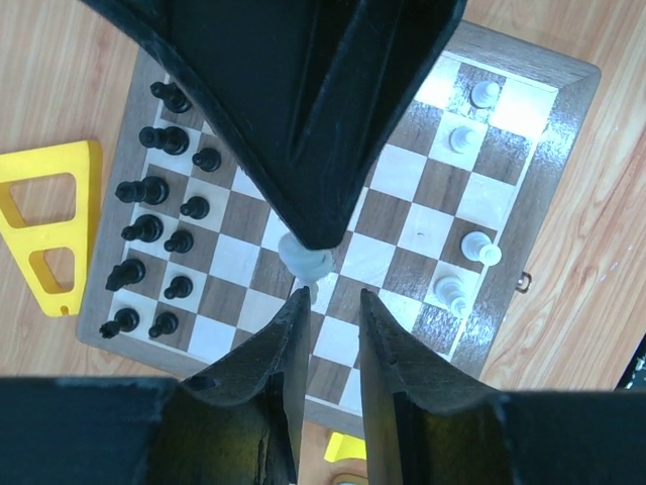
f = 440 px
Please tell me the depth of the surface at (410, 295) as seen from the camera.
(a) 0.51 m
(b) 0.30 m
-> (b) 0.30 m
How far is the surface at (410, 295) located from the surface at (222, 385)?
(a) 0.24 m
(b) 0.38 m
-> (a) 0.24 m
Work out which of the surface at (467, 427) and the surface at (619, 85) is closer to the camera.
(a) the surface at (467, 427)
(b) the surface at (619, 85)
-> (a) the surface at (467, 427)
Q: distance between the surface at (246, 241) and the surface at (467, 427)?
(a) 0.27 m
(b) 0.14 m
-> (a) 0.27 m
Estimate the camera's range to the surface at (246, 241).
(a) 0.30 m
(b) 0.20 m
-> (a) 0.30 m
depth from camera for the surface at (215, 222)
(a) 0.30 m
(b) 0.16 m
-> (a) 0.30 m
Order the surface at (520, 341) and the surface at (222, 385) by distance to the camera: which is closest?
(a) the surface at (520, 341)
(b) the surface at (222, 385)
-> (b) the surface at (222, 385)
